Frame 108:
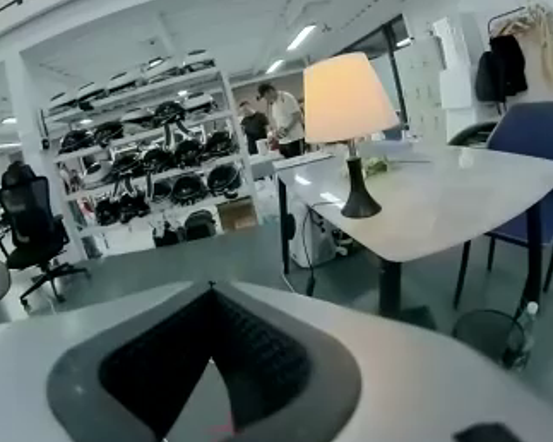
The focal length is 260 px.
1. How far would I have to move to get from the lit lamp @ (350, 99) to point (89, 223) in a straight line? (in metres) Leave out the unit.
2.95
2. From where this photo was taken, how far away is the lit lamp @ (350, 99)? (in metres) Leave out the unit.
0.49
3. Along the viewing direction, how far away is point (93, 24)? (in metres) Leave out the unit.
1.55
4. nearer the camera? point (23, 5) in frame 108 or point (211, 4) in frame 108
point (23, 5) in frame 108
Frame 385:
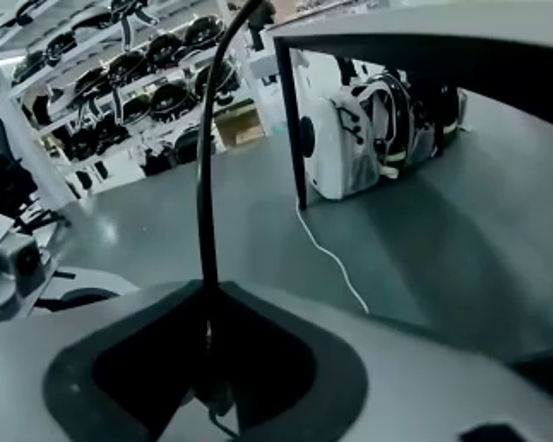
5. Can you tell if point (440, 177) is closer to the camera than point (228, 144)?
Yes
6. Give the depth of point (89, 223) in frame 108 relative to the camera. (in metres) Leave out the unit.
2.43
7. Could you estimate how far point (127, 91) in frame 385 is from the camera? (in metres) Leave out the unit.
1.44
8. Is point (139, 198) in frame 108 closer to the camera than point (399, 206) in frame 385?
No
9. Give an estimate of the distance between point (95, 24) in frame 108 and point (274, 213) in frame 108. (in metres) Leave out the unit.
2.67
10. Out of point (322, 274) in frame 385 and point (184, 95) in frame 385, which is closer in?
point (322, 274) in frame 385
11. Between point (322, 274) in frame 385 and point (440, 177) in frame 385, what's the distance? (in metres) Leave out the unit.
0.64
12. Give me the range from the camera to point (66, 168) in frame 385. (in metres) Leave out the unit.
1.83
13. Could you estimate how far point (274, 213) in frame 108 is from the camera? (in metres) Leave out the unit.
2.82
